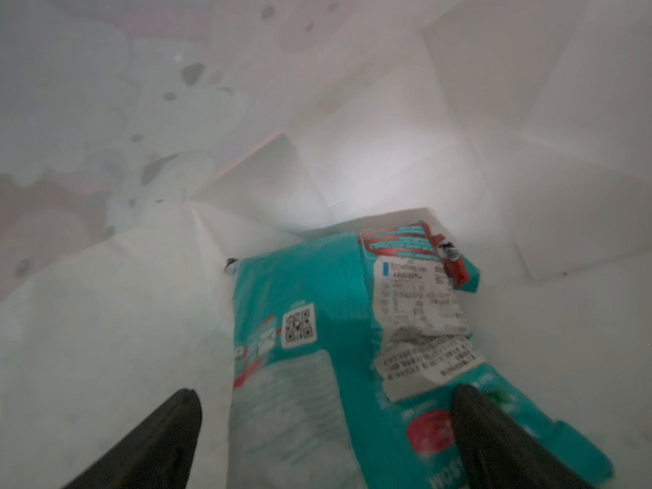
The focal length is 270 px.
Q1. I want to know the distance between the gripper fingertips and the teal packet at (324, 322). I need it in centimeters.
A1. 2.7 cm

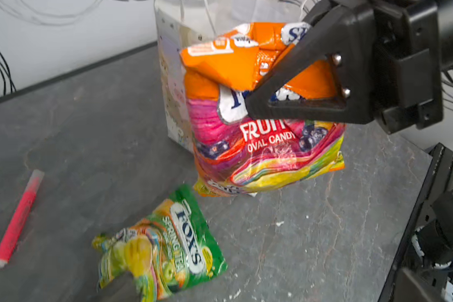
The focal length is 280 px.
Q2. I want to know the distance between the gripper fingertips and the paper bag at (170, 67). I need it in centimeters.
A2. 34.4 cm

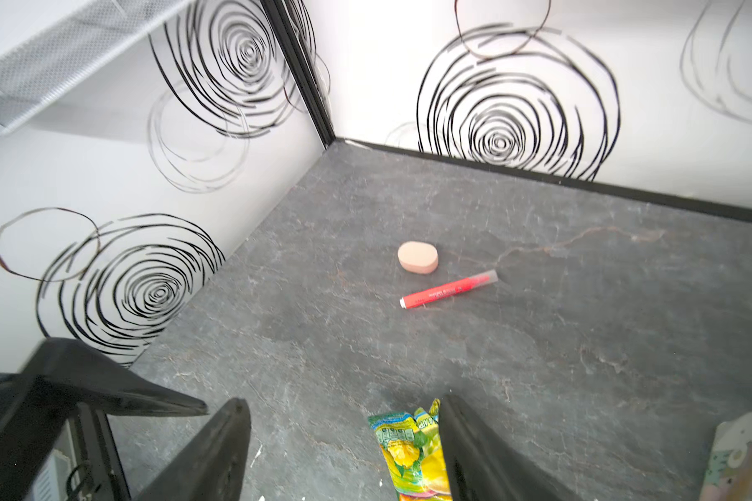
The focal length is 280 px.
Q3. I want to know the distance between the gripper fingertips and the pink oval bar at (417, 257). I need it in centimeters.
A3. 34.5 cm

